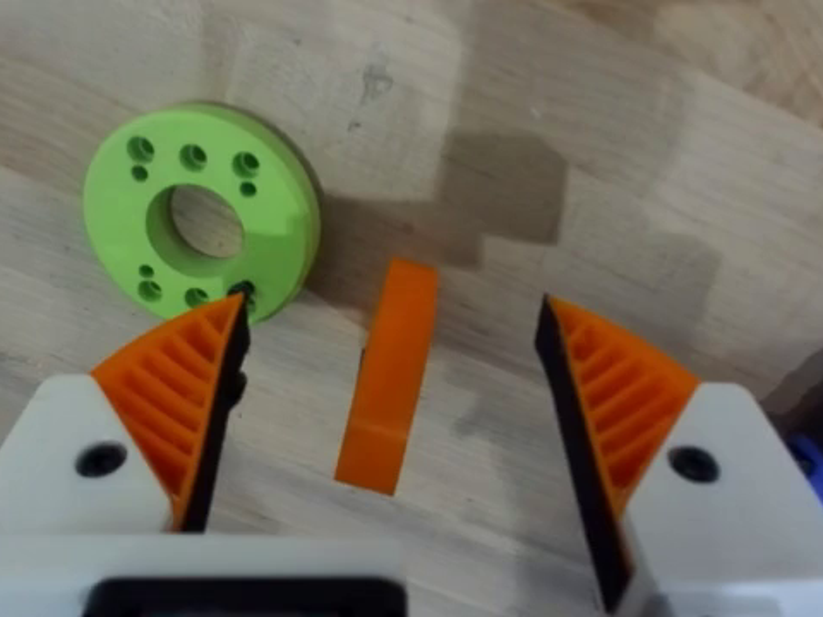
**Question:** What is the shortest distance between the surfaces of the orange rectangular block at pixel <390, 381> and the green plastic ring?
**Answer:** 3 centimetres

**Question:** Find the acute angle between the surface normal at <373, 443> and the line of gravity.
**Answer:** 27 deg

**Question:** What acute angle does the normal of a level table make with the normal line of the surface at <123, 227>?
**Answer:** 2 deg

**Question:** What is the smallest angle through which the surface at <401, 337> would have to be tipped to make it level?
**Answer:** 68 deg

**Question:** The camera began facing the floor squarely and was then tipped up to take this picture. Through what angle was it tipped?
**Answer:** 28 deg

